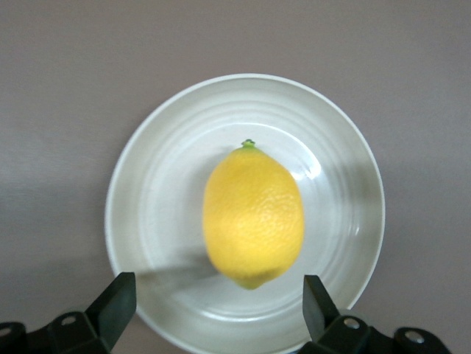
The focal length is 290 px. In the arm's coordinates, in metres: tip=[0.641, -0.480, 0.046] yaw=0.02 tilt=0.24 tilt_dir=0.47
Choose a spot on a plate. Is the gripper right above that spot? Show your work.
Plate: pixel (158, 214)
Where the gripper would land: (211, 269)
Gap right in the picture ~ -0.036 m
Gap up in the picture ~ 0.041 m
Picture right, in the arm's axes = (cos(yaw), sin(yaw)) = (cos(0.02), sin(0.02)) = (1.000, 0.020)
Picture up, in the arm's axes = (-sin(yaw), cos(yaw)) = (-0.020, 1.000)
Move = gap right * picture right + gap up * picture up = -0.036 * (1.000, 0.020) + 0.041 * (-0.020, 1.000) = (-0.037, 0.040) m
Target = tip + move = (0.641, -0.480) + (-0.037, 0.040) = (0.604, -0.440) m
Distance to move = sqrt((-0.037)**2 + 0.040**2) = 0.054 m
Lined up (within 0.02 m)? 0.054 >= 0.02, so no
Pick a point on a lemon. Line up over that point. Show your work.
Lemon: pixel (253, 214)
Where the gripper would land: (211, 269)
Gap right in the picture ~ 0.015 m
Gap up in the picture ~ 0.044 m
Picture right, in the arm's axes = (cos(yaw), sin(yaw)) = (cos(0.02), sin(0.02)) = (1.000, 0.020)
Picture up, in the arm's axes = (-sin(yaw), cos(yaw)) = (-0.020, 1.000)
Move = gap right * picture right + gap up * picture up = 0.015 * (1.000, 0.020) + 0.044 * (-0.020, 1.000) = (0.014, 0.044) m
Target = tip + move = (0.641, -0.480) + (0.014, 0.044) = (0.655, -0.436) m
Distance to move = sqrt(0.014**2 + 0.044**2) = 0.046 m
Already lined up (within 0.02 m)? 0.046 >= 0.02, so no
